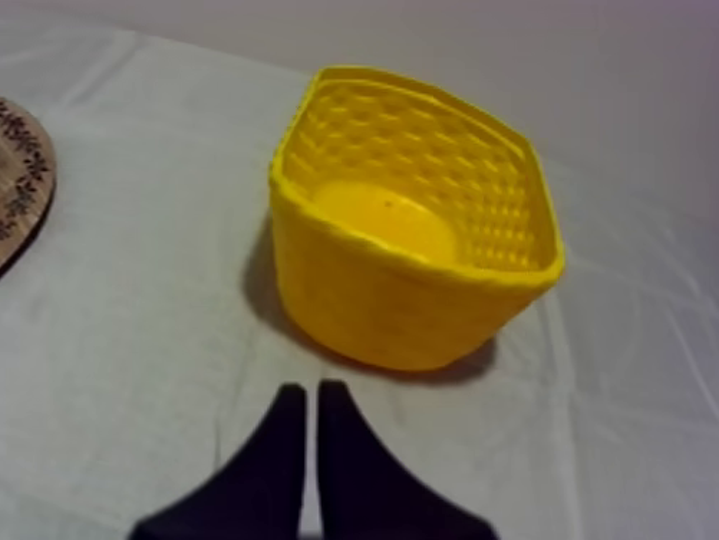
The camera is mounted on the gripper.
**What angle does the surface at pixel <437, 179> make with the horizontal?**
around 78 degrees

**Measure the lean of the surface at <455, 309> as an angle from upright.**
around 7 degrees

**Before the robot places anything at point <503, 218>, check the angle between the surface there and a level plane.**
around 76 degrees

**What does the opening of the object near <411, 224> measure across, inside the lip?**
around 21.6 cm

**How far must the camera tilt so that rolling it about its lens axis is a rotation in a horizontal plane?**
around 49 degrees

